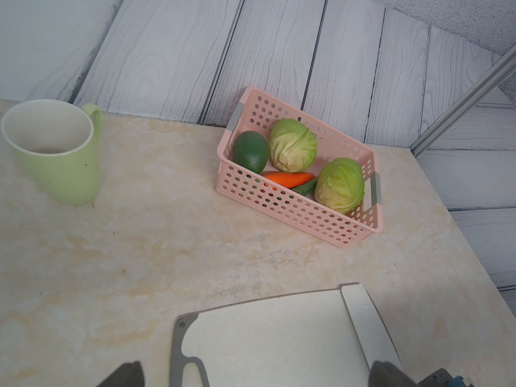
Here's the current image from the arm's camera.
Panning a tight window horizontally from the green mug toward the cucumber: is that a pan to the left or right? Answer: Right.
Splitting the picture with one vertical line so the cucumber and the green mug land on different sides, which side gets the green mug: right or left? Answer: Left.
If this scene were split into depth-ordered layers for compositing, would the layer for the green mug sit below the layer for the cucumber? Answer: No.
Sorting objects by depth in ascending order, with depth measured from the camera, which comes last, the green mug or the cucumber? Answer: The cucumber.
